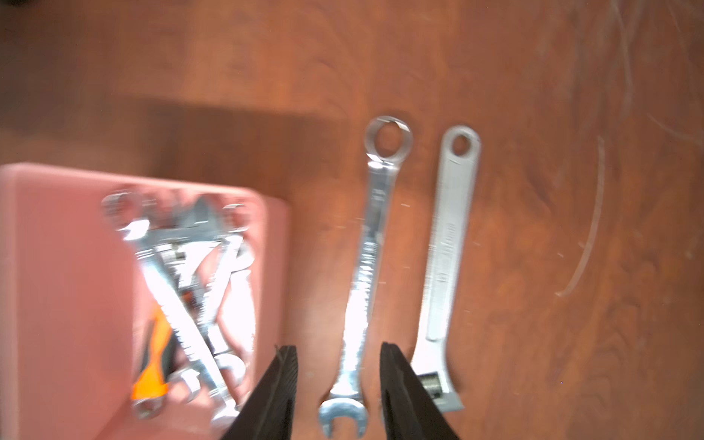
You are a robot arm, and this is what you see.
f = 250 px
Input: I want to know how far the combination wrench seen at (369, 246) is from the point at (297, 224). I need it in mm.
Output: 62
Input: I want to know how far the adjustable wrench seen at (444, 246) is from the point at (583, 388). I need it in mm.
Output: 165
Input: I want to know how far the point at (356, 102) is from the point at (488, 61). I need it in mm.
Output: 103
